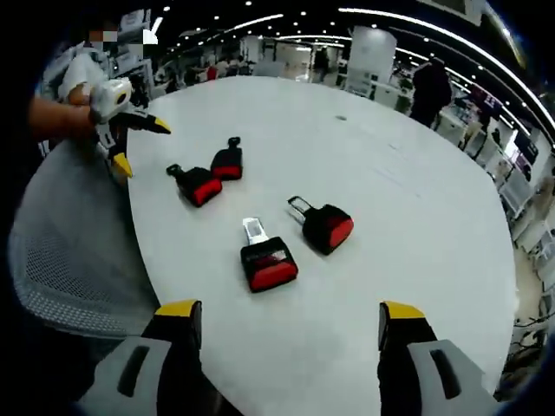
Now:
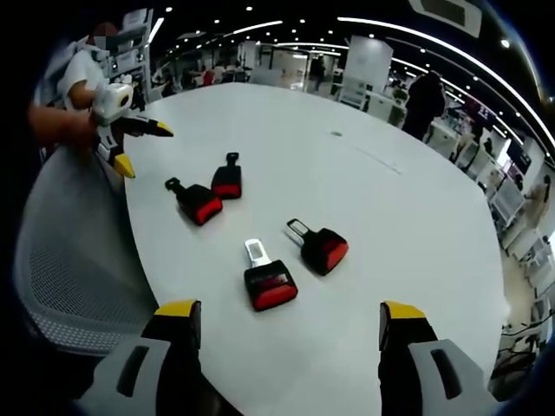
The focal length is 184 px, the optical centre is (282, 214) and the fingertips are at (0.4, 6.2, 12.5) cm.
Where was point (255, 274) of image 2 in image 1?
[252, 252]
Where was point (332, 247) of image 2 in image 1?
[336, 224]
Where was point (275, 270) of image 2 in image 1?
[273, 248]
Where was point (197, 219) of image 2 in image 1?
[195, 201]
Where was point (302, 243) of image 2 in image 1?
[303, 220]
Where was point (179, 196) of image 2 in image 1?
[178, 180]
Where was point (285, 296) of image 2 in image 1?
[284, 276]
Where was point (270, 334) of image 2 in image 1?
[268, 318]
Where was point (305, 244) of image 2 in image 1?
[307, 222]
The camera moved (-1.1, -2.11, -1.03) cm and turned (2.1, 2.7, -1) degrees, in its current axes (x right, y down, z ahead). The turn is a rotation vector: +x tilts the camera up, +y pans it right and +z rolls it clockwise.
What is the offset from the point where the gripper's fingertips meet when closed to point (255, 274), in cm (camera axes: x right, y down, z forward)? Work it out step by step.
In image 1: (252, 252)
Lens distortion: too large to triangulate
Estimated depth ≈ 19.2 cm
Right of the camera ≈ -2.9 cm
Down from the camera ≈ 6.5 cm
Offset = (right, down, depth) - fingertips = (-2.9, 6.5, 19.2) - (0.4, 6.2, 12.5) = (-3.3, 0.3, 6.7) cm
Between the fingers? no
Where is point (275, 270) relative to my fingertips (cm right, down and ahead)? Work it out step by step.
In image 1: (273, 248)
Lens distortion: too large to triangulate
Estimated depth ≈ 19.6 cm
Right of the camera ≈ -0.8 cm
Down from the camera ≈ 6.2 cm
Offset = (right, down, depth) - fingertips = (-0.8, 6.2, 19.6) - (0.4, 6.2, 12.5) = (-1.2, 0.0, 7.1) cm
Between the fingers? no
